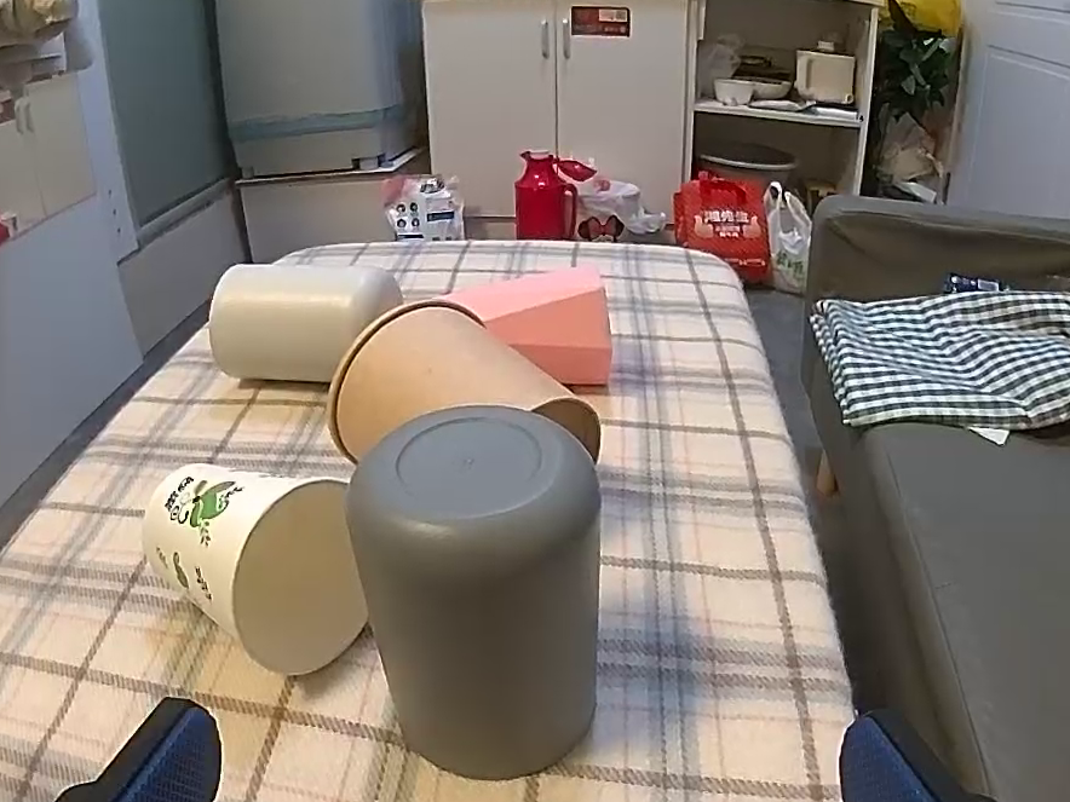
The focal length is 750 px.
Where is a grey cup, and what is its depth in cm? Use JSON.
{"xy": [476, 507], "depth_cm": 17.9}
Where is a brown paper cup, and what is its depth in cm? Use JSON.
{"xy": [429, 355], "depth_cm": 29.5}
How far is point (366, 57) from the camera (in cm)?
166.7
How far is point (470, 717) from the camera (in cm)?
21.0
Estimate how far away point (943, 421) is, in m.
0.754
